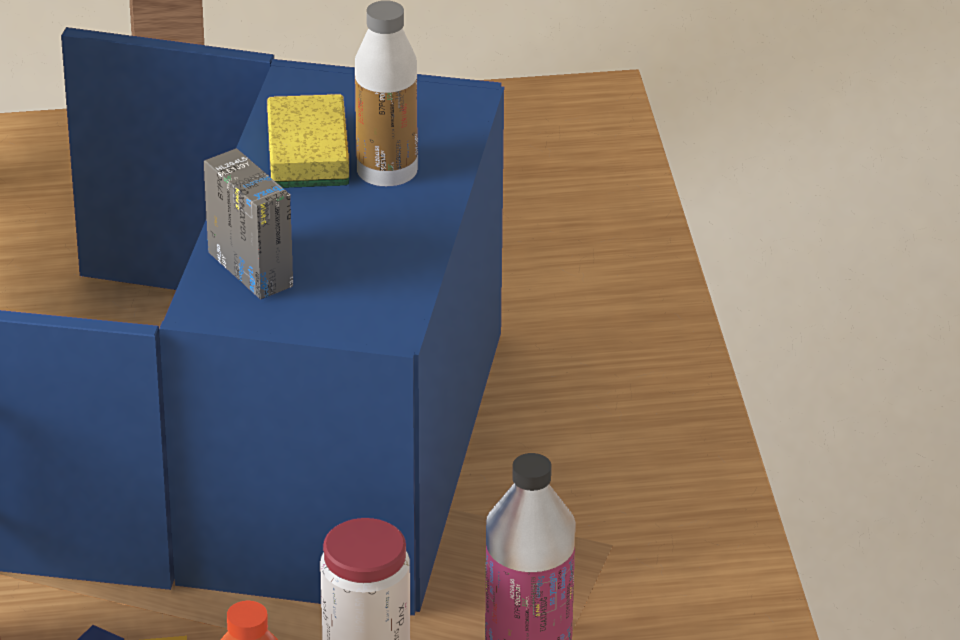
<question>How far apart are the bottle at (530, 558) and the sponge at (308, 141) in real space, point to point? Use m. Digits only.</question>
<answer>0.41</answer>
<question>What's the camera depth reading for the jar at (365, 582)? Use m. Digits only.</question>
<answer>2.66</answer>
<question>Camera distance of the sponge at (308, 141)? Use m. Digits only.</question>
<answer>2.85</answer>
